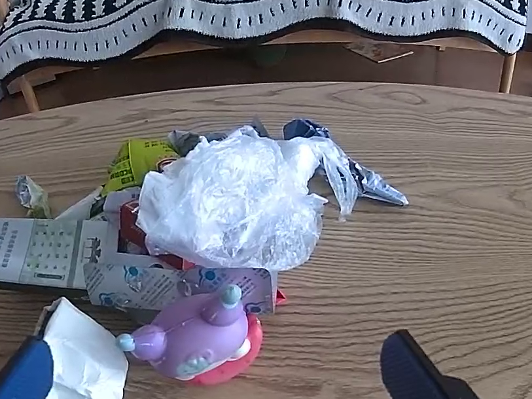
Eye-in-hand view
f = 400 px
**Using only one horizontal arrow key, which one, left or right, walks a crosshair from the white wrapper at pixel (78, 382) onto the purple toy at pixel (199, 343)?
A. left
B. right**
B

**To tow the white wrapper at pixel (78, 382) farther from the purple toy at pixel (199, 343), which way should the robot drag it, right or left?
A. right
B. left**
B

